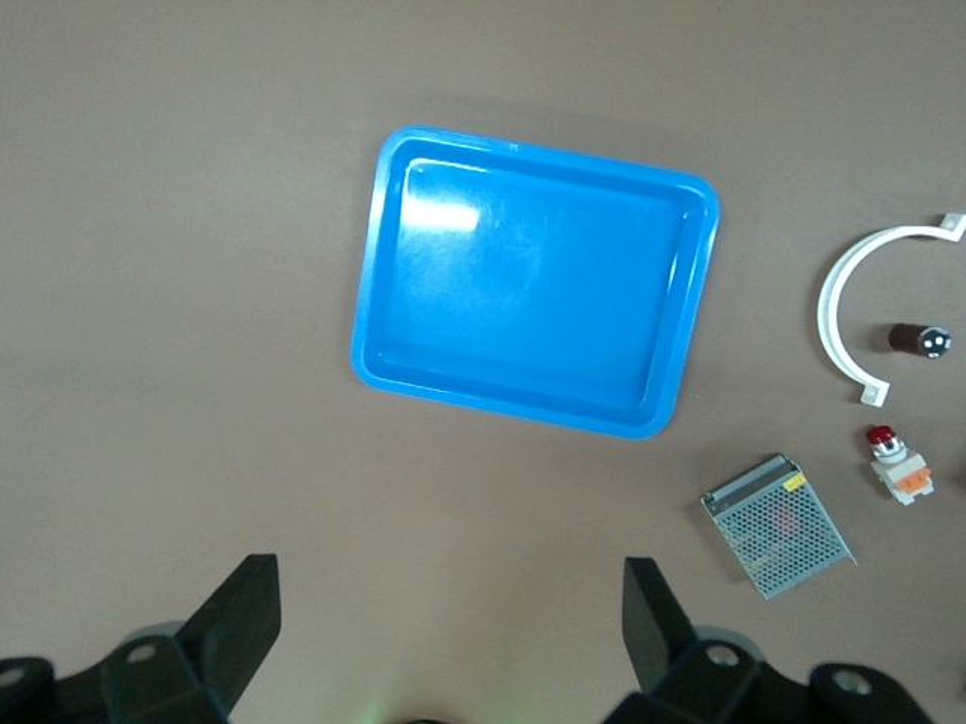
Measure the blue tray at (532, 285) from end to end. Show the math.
Physical size ≈ 32.9 cm
Edges: (366, 253), (694, 312)
Size in the image = sqrt((694 - 366)^2 + (312 - 253)^2) = 333 px
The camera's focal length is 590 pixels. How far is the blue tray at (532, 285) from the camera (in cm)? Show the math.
Depth = focal length * physical size / size in the image = 590 * 32.9 / 333 = 58.3 cm
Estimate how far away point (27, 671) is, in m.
0.098
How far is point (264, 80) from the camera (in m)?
0.588
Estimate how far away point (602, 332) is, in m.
0.609
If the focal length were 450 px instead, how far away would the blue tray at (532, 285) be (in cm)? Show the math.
Depth = focal length * physical size / size in the image = 450 * 32.9 / 333 = 44.5 cm
